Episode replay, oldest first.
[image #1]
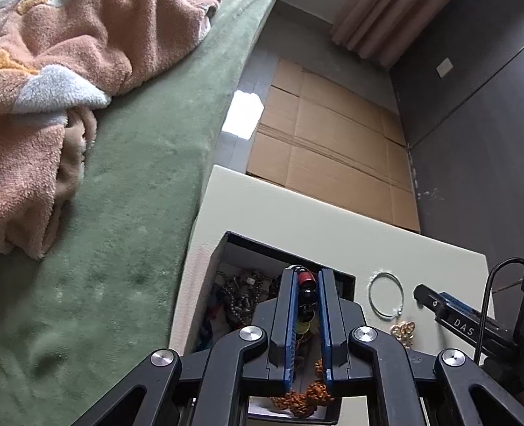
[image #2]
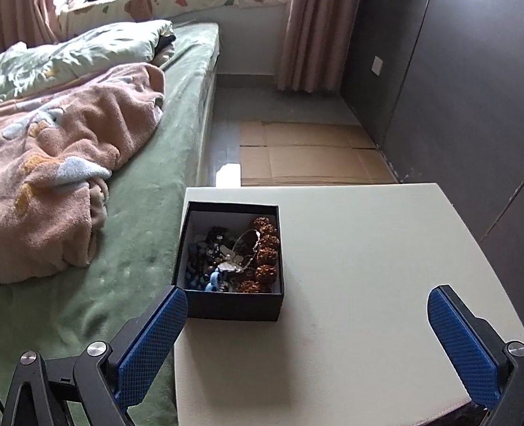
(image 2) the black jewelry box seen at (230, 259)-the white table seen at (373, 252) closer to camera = black jewelry box
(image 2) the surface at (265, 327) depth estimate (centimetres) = 28.6
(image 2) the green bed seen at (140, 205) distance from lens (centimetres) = 39.4
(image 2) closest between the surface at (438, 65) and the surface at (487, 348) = surface at (487, 348)
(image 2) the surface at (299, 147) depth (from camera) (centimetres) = 131.6
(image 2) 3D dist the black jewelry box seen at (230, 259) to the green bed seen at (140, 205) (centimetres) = 17.8
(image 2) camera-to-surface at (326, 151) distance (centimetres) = 130.9
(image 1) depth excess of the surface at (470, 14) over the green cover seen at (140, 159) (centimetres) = 60.4
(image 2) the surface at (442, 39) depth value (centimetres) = 76.1
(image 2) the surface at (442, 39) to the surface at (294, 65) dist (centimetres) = 93.8
